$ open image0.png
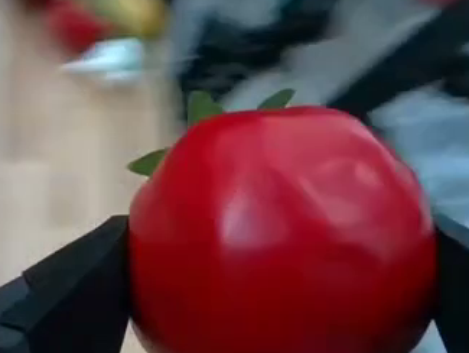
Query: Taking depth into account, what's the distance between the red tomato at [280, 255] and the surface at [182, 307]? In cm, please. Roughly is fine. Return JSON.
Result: {"result_cm": 2}
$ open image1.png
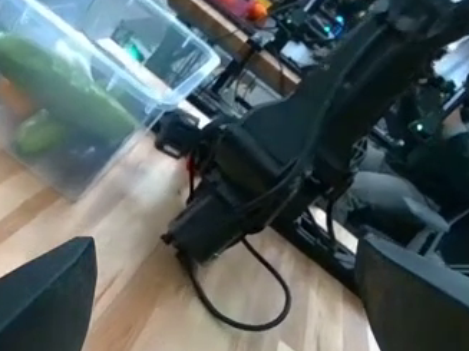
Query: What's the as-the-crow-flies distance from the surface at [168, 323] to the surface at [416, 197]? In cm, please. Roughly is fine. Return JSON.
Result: {"result_cm": 189}
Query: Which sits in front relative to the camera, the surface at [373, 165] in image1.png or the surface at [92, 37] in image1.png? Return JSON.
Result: {"result": "surface at [92, 37] in image1.png"}
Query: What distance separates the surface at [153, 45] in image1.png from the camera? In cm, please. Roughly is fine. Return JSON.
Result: {"result_cm": 60}
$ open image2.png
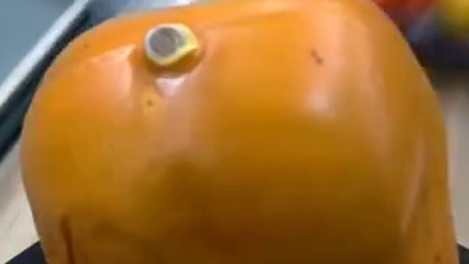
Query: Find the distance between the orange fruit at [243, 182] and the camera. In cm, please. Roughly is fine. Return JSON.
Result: {"result_cm": 6}
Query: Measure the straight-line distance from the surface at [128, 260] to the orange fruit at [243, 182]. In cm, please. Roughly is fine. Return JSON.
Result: {"result_cm": 2}
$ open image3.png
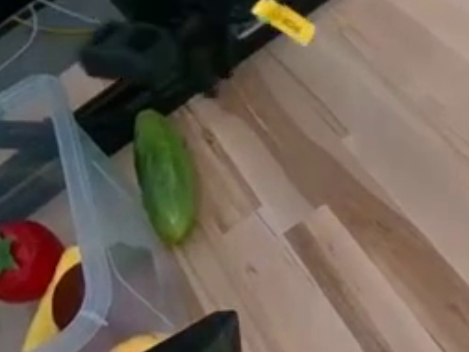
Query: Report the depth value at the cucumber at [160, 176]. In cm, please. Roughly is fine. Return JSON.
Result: {"result_cm": 56}
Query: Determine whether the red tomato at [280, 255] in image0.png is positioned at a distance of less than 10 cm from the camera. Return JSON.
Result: {"result": true}
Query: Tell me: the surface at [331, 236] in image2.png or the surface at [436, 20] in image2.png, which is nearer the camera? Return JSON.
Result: {"result": "surface at [331, 236] in image2.png"}
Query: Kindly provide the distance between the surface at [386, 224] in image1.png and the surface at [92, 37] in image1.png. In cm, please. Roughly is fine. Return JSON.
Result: {"result_cm": 175}
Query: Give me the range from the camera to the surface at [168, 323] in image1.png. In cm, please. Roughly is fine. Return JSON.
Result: {"result_cm": 41}
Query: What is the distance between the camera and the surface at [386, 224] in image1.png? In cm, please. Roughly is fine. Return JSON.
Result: {"result_cm": 208}
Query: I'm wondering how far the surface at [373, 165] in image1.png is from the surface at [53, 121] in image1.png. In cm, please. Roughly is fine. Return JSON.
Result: {"result_cm": 184}
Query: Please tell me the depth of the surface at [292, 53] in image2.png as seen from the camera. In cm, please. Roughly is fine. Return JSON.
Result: {"result_cm": 7}
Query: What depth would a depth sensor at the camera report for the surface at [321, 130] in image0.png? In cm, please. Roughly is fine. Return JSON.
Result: {"result_cm": 9}
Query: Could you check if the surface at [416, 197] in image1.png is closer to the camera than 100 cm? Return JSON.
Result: {"result": false}
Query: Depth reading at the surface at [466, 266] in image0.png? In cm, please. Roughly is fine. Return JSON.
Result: {"result_cm": 8}
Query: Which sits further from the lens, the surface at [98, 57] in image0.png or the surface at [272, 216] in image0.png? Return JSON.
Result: {"result": "surface at [98, 57] in image0.png"}
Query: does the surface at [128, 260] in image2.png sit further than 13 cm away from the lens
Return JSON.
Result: {"result": false}
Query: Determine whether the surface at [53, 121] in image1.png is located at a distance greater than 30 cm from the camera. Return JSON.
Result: {"result": true}
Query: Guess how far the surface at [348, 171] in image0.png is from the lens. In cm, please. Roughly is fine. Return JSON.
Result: {"result_cm": 9}
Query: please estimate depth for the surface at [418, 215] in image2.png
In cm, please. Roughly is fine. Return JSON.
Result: {"result_cm": 7}
